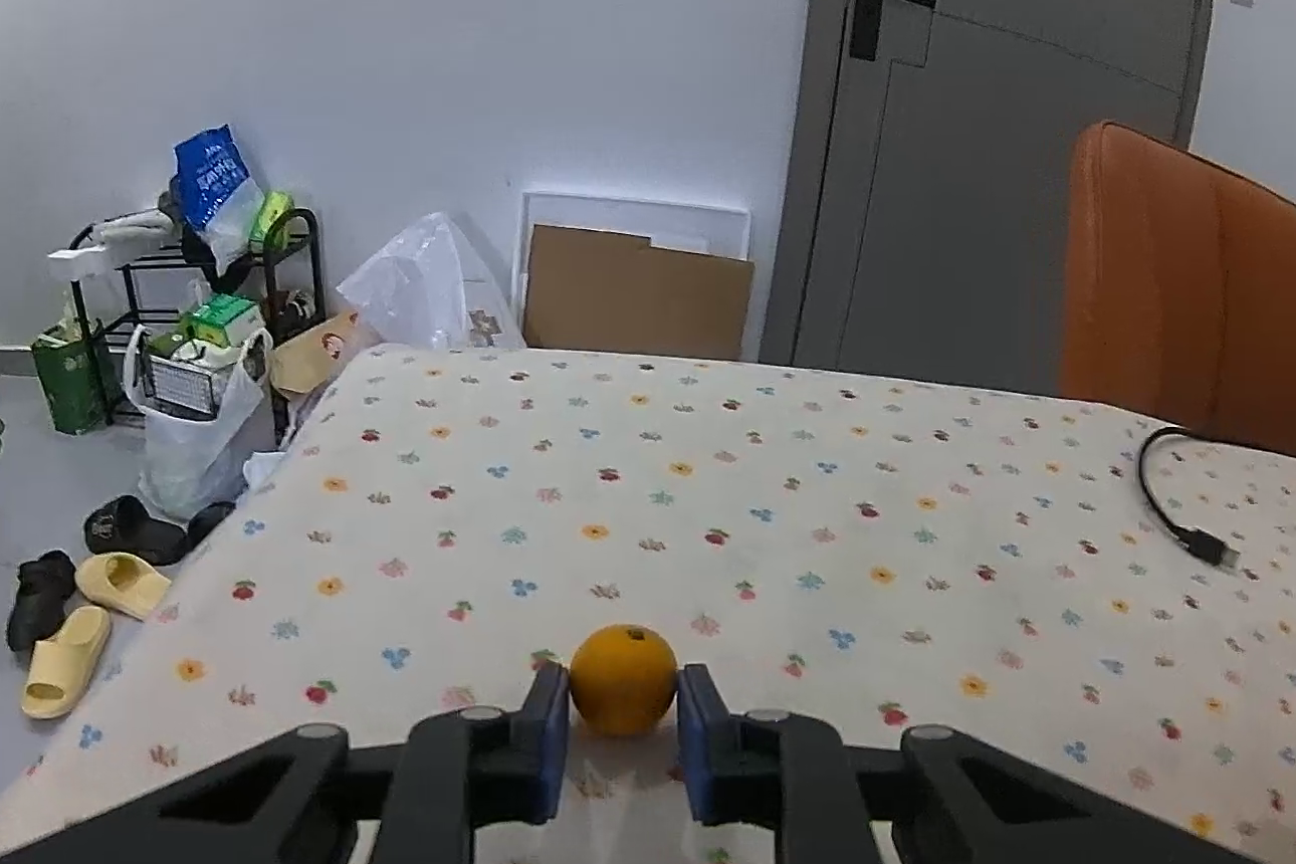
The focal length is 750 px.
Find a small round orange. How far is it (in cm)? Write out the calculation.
Pixel: (623, 679)
Endpoints: (623, 624), (623, 737)
Span in pixels = 737 - 624 = 113 px
True span ≈ 2.4 cm
Depth = focal length × true span / span in pixels = 750 × 2.4 / 113 = 15.9 cm
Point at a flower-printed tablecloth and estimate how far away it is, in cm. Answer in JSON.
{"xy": [736, 518], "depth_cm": 23.1}
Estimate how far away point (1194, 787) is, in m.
0.146
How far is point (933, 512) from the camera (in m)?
0.240
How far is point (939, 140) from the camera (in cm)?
121.9
